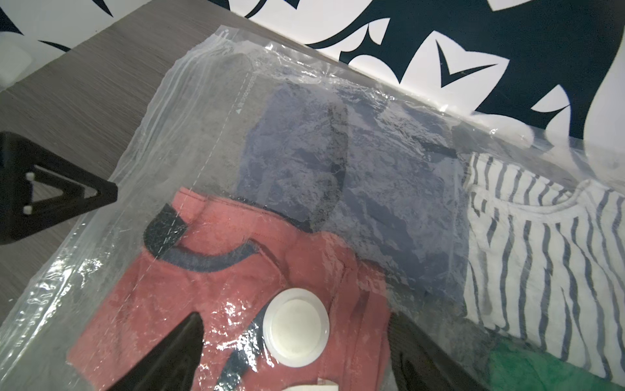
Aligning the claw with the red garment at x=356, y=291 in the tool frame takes 5 centimetres right and 9 centimetres down.
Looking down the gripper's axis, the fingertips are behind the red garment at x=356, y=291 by 9 centimetres.
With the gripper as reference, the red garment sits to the right.
